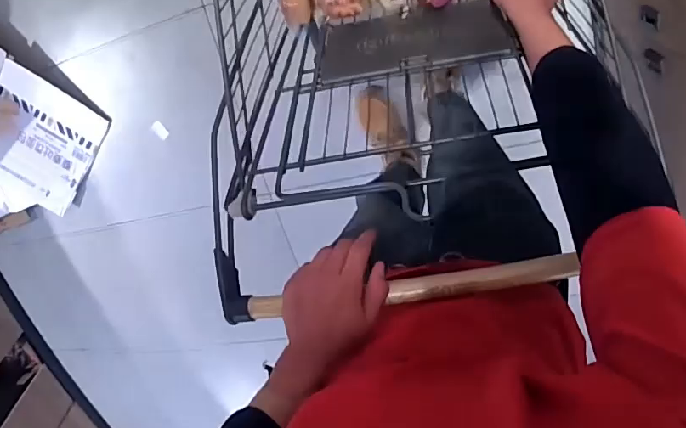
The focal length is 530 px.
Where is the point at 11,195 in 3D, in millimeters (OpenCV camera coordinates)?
(-1248, -47, 1694)

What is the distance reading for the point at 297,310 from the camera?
1.780 ft

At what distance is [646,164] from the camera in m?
0.350

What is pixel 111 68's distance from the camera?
4.964ft

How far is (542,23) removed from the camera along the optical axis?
0.485 m

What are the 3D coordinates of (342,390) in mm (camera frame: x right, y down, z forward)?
(-1, 154, 442)

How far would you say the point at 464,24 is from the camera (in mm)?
721

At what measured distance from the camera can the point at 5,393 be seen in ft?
6.476

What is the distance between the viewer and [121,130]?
160.6 cm

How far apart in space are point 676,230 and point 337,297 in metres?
0.334

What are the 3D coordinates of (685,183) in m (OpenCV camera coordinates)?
(0.656, -0.046, 0.851)

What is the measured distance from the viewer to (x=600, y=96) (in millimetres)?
389

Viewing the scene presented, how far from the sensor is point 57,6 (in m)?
1.432
